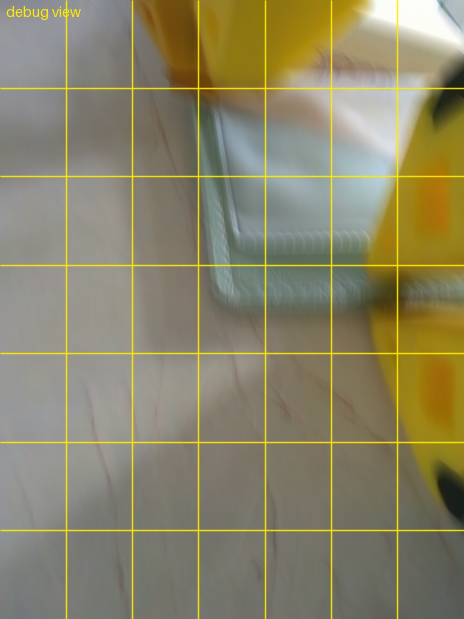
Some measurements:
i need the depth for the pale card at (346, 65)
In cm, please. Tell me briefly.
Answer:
12 cm or so.
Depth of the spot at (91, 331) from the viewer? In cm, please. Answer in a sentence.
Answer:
Its depth is about 8 cm.
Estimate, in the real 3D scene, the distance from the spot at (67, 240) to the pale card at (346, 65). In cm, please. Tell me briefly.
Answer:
Approximately 9 cm.
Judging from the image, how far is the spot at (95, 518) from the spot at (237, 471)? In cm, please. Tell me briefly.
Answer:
Looks like 2 cm.
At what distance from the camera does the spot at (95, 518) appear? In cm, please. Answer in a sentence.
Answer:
I'd say 6 cm.
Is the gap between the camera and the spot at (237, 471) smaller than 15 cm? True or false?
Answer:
true
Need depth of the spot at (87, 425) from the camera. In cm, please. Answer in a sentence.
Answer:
The spot at (87, 425) sits about 7 cm away.
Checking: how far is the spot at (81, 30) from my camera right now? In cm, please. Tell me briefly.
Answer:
Roughly 13 cm.
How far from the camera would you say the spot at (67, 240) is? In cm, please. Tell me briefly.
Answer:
9 cm from the camera.
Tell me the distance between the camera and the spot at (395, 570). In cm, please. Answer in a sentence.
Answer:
I'd say 7 cm.
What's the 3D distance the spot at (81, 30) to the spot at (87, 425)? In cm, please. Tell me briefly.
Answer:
Around 12 cm, point to point.
